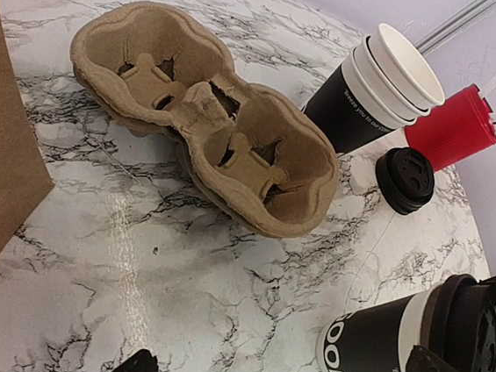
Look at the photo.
[request] Is the brown pulp cup carrier's center x pixel coordinate greater than the black lid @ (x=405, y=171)'s?
[reply] no
[request] To make space for a caption beside the brown pulp cup carrier, away from the black lid, should the image be padded on the left or right edge?
[reply] left
[request] If the camera may only move in a straight line, which of the brown pulp cup carrier or the black lid is the longer trip to bump?
[reply] the black lid
[request] To make the black lid as far from the camera as the brown pulp cup carrier, which way would the black lid need to move, away from the camera or toward the camera?
[reply] toward the camera
